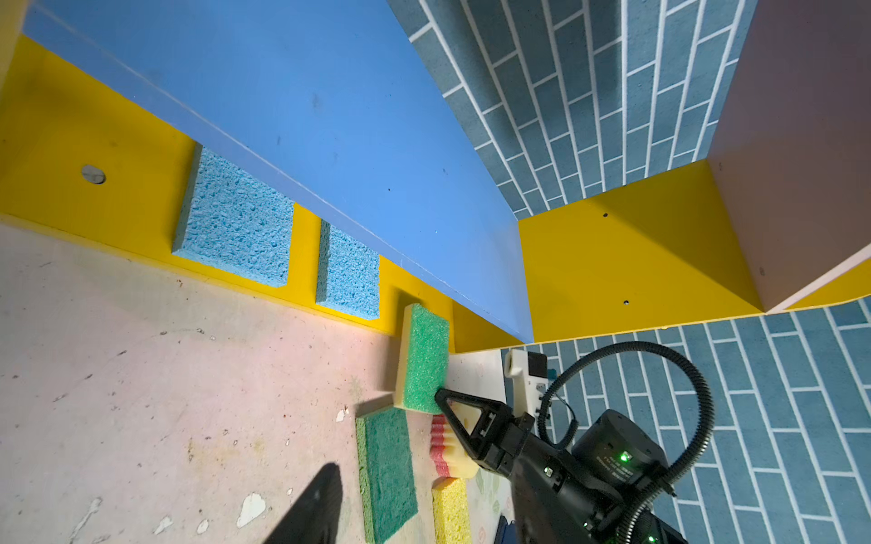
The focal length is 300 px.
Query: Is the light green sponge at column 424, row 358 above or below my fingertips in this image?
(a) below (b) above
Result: (b)
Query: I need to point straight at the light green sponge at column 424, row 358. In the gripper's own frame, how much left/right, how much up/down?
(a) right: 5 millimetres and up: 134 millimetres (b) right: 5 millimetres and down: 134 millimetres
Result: (b)
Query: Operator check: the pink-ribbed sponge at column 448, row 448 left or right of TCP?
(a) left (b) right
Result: (b)
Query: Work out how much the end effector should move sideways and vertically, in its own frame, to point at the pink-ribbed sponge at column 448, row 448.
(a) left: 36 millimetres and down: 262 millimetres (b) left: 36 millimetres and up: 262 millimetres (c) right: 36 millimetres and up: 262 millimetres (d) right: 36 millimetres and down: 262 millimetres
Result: (d)
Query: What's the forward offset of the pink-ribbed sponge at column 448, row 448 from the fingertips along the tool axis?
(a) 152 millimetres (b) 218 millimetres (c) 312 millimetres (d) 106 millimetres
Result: (b)
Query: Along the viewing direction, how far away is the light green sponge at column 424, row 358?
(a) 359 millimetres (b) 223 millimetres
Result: (a)
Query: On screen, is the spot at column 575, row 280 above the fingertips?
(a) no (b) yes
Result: (b)
